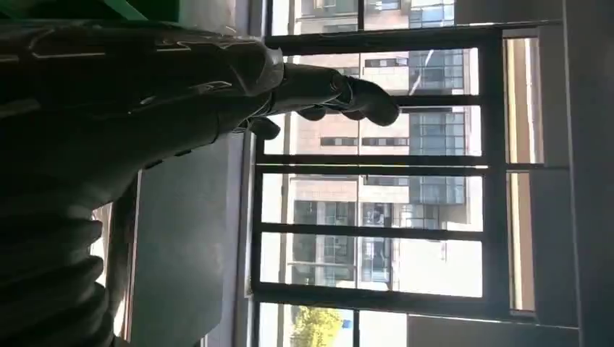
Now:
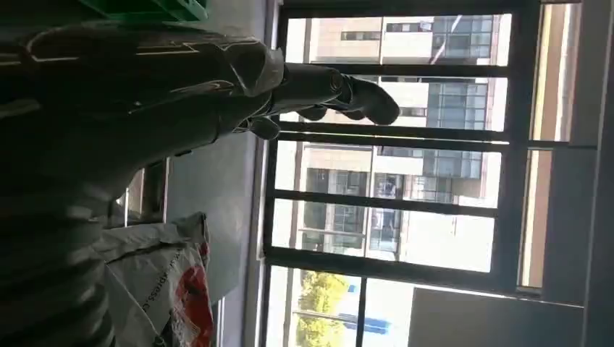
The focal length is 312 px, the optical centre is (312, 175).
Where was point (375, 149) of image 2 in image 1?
[360, 179]
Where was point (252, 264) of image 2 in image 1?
[239, 302]
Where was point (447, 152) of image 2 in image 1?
[431, 178]
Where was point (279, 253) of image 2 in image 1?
[268, 289]
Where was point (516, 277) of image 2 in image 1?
[509, 301]
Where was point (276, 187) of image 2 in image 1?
[263, 220]
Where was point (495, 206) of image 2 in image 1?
[481, 229]
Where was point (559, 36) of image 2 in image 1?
[523, 67]
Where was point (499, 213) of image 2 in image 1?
[486, 236]
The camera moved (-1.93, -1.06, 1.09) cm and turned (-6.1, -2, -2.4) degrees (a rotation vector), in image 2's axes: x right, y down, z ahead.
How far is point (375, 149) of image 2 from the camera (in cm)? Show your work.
In image 1: (360, 179)
Lens distortion: small
Corrected for the turn = (360, 179) rotated by (6.1, 2, 2.4) degrees = (372, 148)
Disparity in x = 372 - 375 = -3 px, too small to triangulate
Depth by eye ~ 217.6 cm
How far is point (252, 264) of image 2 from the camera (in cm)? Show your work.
In image 1: (239, 302)
Lens distortion: small
Corrected for the turn = (239, 302) rotated by (6.1, 2, 2.4) degrees = (248, 261)
Disparity in x = 248 - 252 = -4 px, too small to triangulate
Depth by eye ~ 221.2 cm
